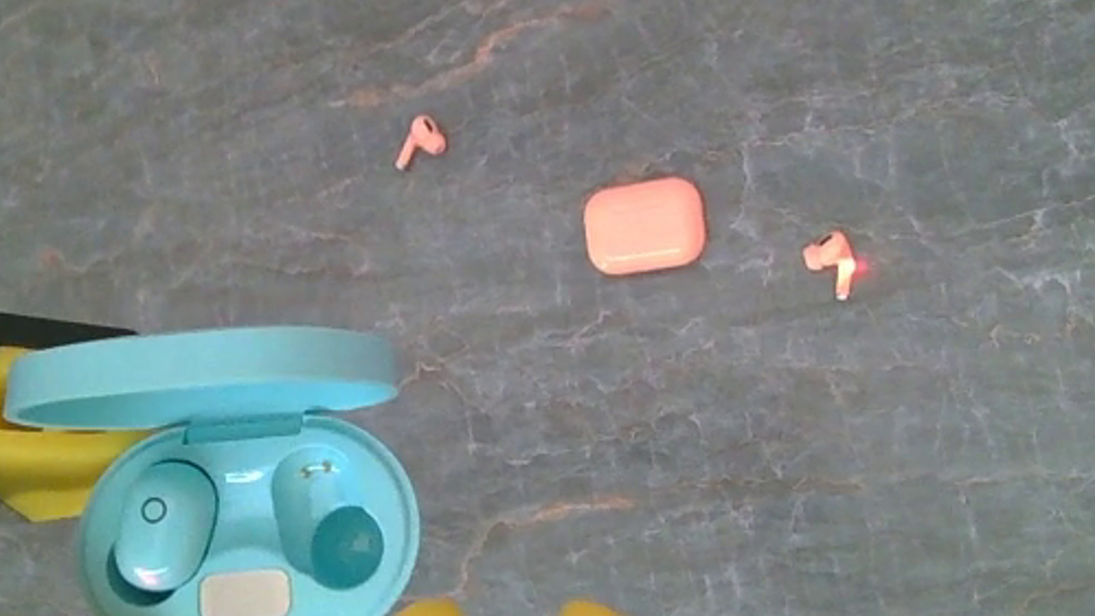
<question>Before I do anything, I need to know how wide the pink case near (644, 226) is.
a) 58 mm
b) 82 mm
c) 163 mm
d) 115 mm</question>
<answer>a)</answer>
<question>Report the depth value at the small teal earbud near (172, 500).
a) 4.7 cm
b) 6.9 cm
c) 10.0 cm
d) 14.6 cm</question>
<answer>d)</answer>
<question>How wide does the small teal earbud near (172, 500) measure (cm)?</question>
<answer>1.5 cm</answer>
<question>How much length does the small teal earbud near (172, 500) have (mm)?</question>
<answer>21 mm</answer>
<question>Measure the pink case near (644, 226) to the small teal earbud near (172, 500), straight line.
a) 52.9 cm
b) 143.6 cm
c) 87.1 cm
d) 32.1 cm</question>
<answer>d)</answer>
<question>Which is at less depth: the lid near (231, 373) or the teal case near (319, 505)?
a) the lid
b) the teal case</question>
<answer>a)</answer>
